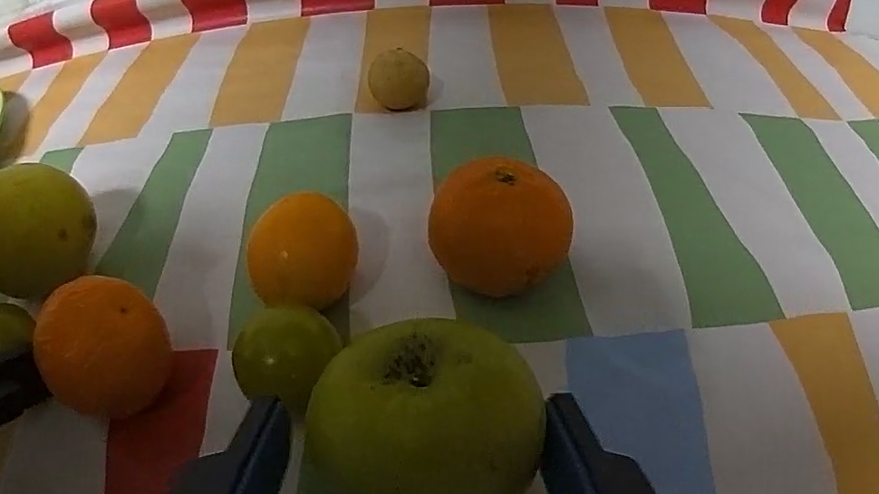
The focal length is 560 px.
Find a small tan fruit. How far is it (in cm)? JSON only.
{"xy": [397, 79], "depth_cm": 22.5}
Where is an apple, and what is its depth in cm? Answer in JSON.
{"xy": [428, 418], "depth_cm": 9.8}
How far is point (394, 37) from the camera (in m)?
0.284
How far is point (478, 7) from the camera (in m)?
0.304
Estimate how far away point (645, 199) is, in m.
0.194
